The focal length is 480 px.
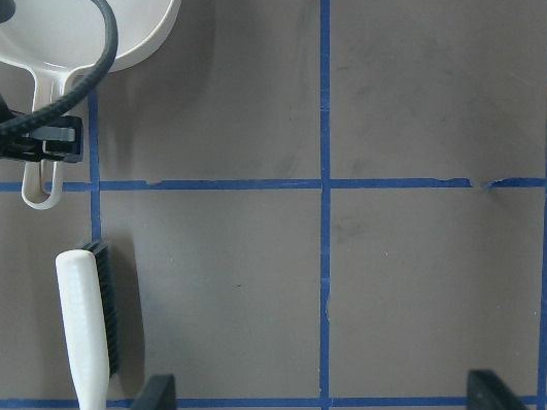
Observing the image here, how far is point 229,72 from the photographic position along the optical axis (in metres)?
0.497

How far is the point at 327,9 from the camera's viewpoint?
0.490 meters

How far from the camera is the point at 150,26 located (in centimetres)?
49.6

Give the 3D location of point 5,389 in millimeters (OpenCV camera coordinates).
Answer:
(-294, 203, 527)

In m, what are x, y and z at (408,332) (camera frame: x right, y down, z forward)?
(0.146, 0.137, 0.509)

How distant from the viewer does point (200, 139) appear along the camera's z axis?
1.648 feet

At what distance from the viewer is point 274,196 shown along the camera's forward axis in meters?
0.504

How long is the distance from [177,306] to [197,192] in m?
0.125

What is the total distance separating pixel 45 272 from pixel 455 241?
0.439 m

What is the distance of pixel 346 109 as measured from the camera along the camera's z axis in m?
0.496

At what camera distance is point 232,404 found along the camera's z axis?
521 mm

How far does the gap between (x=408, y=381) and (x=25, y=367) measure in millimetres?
418

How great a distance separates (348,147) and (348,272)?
13.3cm

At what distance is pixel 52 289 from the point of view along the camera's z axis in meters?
0.518

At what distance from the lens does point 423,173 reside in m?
0.498

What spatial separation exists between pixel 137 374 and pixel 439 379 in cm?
32.8

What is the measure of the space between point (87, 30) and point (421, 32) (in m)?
0.346

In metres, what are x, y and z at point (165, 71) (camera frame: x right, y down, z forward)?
(-0.112, -0.139, 0.499)

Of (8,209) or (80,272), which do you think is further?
(8,209)

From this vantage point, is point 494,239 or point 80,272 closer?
point 80,272

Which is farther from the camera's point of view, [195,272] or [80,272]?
[195,272]
